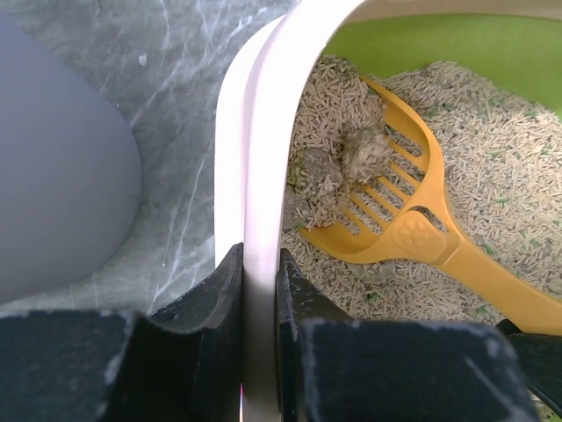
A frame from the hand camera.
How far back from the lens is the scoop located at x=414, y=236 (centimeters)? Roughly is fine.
around 18 cm
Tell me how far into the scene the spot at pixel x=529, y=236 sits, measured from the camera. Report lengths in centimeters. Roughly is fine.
around 26 cm
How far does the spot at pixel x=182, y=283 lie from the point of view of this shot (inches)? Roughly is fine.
around 12 in
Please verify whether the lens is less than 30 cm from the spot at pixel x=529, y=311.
yes
